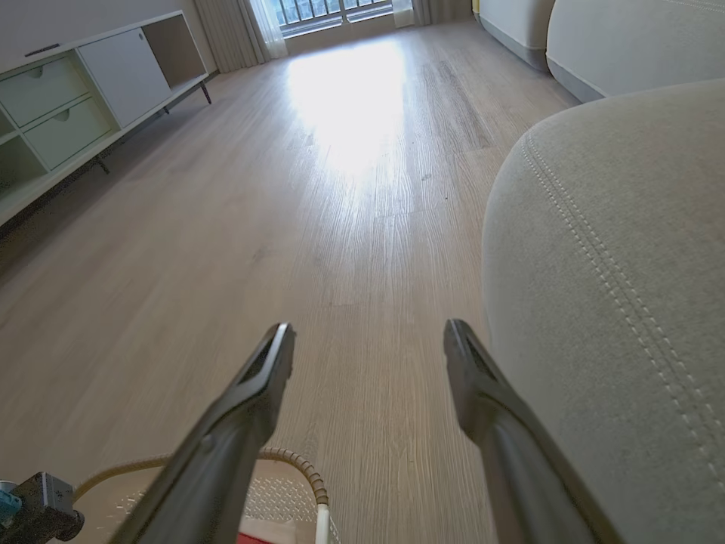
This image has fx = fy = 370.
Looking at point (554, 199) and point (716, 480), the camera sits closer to point (716, 480).
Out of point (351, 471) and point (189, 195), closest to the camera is point (351, 471).
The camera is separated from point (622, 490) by 171 millimetres.
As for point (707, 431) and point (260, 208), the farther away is point (260, 208).
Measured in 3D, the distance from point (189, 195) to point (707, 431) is 1416 millimetres.
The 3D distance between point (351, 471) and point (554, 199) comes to 406 millimetres.
